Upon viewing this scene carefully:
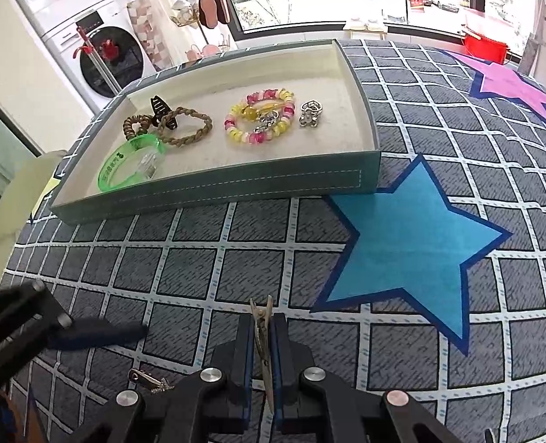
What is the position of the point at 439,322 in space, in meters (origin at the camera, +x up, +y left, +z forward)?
(-0.049, -0.086, 0.113)

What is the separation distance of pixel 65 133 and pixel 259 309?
111.5 cm

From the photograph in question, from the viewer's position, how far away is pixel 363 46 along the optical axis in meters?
0.309

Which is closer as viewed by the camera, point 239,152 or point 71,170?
point 239,152

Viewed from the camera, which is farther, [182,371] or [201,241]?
[201,241]

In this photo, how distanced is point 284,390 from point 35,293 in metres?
0.143

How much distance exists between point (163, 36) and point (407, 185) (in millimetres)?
1983

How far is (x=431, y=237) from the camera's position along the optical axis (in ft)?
0.462

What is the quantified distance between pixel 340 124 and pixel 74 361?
279mm

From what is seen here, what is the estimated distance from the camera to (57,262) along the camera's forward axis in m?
0.203

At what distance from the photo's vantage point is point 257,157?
20.4cm

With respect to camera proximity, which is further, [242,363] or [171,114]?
[171,114]

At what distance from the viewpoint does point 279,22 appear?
62.76 inches

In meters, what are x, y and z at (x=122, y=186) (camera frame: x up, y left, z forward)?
(0.033, 0.127, 0.204)

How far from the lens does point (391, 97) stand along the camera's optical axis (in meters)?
0.226

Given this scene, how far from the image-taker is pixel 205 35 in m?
1.483

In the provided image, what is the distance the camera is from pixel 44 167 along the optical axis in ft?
1.647

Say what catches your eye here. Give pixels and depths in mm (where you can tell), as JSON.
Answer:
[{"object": "thin metal clip", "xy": [260, 346]}, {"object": "bead bracelet", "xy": [260, 117]}, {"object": "green bangle", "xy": [132, 163]}, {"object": "silver charm", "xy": [311, 112], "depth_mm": 213}, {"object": "blue star", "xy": [408, 244], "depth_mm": 141}, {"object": "green tray", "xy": [223, 183], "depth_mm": 168}]
